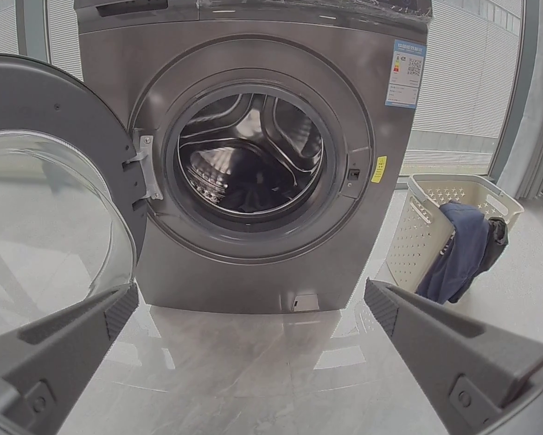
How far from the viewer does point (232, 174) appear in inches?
28.85

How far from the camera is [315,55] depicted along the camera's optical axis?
0.302 meters

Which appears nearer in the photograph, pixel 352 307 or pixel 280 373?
pixel 280 373

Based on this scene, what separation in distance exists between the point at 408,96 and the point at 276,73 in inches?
9.17

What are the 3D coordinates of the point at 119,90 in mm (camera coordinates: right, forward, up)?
(-245, 304, 196)

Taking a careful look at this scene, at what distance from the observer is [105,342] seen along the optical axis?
0.076 meters

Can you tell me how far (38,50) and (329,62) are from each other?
1.348 metres

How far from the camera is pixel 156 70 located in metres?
0.293

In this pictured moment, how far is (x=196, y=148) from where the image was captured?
67.8 cm

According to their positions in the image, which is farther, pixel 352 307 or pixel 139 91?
pixel 352 307

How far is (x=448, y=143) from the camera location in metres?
1.327

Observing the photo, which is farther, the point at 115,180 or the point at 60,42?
the point at 60,42

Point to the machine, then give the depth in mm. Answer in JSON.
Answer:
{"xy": [257, 124], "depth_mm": 637}

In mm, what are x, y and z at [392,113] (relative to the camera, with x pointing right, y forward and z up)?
(212, 365, 167)

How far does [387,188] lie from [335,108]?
0.197 m

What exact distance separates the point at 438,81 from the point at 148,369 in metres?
1.762

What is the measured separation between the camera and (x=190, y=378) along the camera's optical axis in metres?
0.531

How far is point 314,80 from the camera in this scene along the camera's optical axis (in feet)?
1.082
